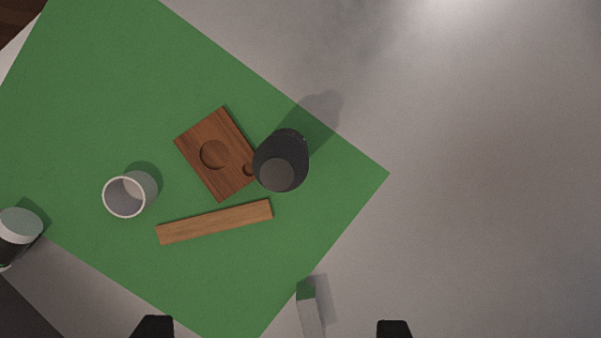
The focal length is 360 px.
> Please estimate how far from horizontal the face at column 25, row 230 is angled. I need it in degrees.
89
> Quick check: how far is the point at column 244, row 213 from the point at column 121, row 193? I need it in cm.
16.7
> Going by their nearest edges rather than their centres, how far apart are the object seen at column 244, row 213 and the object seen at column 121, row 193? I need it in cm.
2.7
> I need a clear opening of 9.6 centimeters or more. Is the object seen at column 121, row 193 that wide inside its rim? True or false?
false
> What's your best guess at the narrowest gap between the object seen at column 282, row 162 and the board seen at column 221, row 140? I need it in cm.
0.6
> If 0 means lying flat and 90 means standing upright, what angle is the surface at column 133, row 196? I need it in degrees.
0
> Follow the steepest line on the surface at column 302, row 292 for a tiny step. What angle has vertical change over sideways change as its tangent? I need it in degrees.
90
